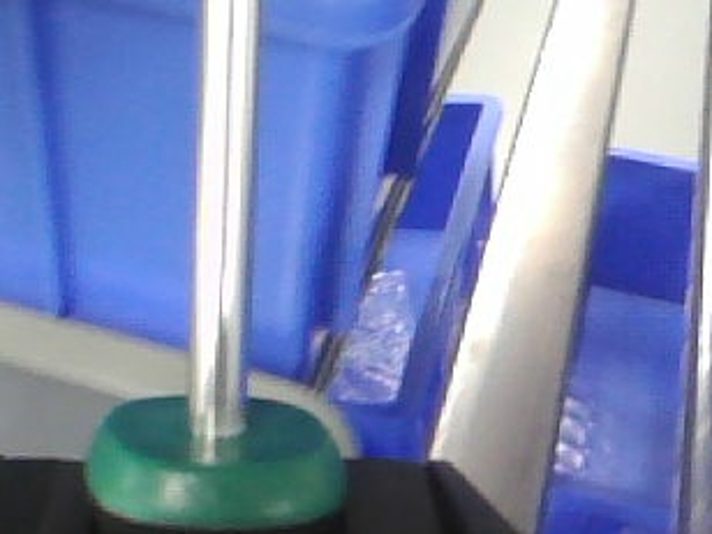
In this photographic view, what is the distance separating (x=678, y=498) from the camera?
0.435m

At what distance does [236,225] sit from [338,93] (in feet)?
0.705

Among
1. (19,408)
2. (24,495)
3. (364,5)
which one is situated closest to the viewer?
(24,495)

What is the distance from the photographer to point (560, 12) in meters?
0.631

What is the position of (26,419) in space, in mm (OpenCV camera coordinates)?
(-111, 52, 379)

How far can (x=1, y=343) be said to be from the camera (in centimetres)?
39.9

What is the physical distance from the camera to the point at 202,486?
0.332 feet

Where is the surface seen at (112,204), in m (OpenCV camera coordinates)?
(-0.080, -0.021, 0.370)

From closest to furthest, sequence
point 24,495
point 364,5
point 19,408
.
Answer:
point 24,495 → point 364,5 → point 19,408

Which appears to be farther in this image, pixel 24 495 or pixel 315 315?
pixel 315 315

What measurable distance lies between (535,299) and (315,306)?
93mm

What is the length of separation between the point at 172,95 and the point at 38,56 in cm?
4.4

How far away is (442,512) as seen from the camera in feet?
0.360

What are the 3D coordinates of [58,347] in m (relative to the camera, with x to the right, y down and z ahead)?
(-0.104, 0.029, 0.396)

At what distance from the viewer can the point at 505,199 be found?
0.480 m

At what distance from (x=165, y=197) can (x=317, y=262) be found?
2.09 inches

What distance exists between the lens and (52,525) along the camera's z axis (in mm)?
102

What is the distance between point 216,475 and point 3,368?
312 millimetres

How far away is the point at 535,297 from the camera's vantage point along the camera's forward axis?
434mm

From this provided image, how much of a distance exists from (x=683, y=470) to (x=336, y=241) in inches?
6.49

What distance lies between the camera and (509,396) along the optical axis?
39.4 cm

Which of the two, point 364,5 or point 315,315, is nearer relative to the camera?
point 364,5

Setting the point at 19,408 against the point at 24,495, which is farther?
the point at 19,408
